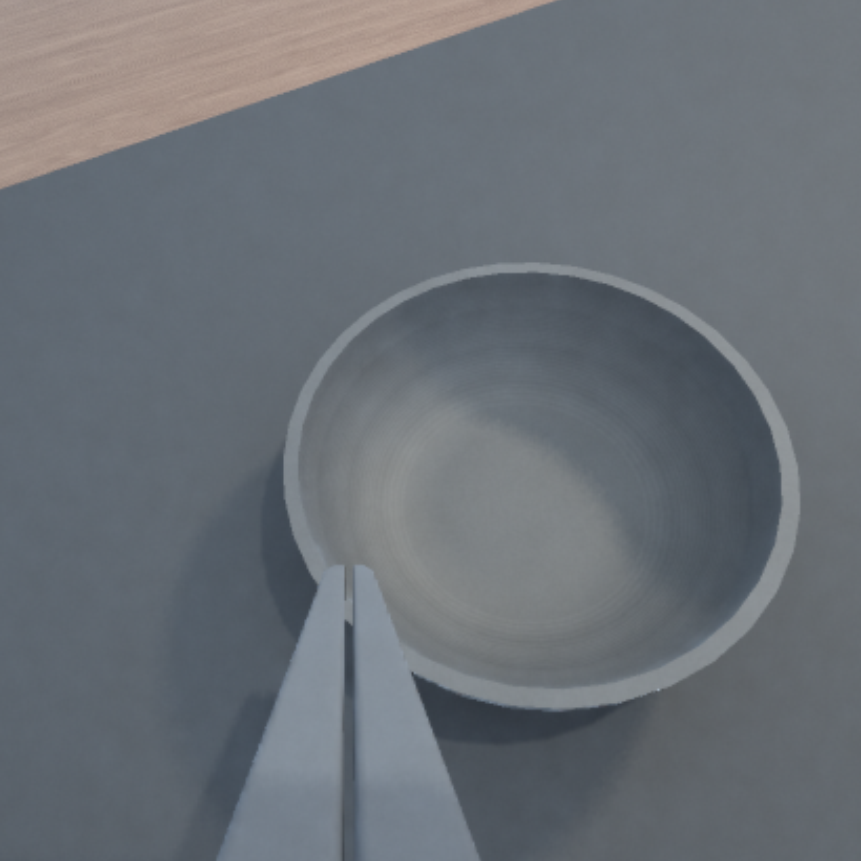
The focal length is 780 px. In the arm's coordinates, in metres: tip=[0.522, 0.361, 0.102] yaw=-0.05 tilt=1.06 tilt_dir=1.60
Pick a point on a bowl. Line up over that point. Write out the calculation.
Bowl: pixel (544, 484)
Where the gripper would land if lowered straight down: (394, 705)
Error right in the image ≈ 0.037 m
Error up in the image ≈ 0.045 m
Image right, in the arm's axes = (cos(yaw), sin(yaw)) = (cos(-0.05), sin(-0.05)) = (0.999, -0.050)
Image up, in the arm's axes = (-sin(yaw), cos(yaw)) = (0.050, 0.999)
Move = error right × image right + error up × image up = 0.037 × (0.999, -0.050) + 0.045 × (0.050, 0.999) = (0.039, 0.043) m
Goal = tip + move = (0.522, 0.361) + (0.039, 0.043) = (0.561, 0.404) m
Distance to move = √(0.039² + 0.043²) = 0.058 m
Lined up to begin with (within 0.02 m)? 0.058 ≥ 0.02, so no
